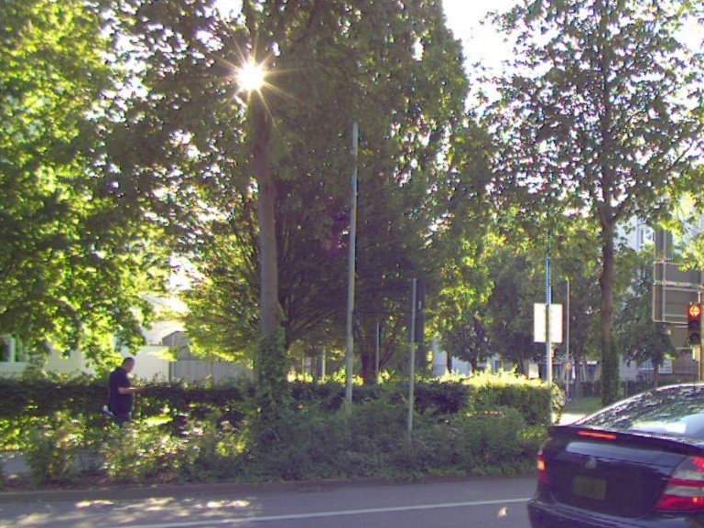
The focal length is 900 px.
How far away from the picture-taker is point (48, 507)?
1004 centimetres

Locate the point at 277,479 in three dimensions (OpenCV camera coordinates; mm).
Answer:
(-1062, 2993, 12901)

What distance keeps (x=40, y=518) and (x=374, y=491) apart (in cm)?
413

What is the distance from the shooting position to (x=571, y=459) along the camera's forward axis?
5.12 meters

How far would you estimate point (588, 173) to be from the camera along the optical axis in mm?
14501

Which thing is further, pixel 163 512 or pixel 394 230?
pixel 394 230

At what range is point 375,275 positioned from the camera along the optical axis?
2516 centimetres

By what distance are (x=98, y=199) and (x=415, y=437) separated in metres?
8.92

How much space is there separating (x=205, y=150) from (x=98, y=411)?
19.5 feet

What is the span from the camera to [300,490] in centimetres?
1168

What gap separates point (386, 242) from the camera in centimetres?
2214

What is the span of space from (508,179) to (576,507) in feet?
39.6

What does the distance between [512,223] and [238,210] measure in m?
6.97

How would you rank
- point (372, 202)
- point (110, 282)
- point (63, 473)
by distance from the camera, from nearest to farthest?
point (63, 473), point (110, 282), point (372, 202)

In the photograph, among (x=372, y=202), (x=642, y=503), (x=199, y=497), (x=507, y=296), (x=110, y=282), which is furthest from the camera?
(x=507, y=296)

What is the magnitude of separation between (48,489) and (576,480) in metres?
8.45

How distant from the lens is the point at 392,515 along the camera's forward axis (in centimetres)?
892

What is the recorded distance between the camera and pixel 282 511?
9.33 meters

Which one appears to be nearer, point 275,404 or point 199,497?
point 199,497

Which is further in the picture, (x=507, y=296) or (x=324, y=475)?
(x=507, y=296)

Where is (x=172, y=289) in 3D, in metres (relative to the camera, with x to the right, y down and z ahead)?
(-4.75, 0.70, 24.65)

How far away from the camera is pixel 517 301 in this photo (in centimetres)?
6709

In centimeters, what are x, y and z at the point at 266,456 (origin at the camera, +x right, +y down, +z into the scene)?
(-124, 272, 1318)
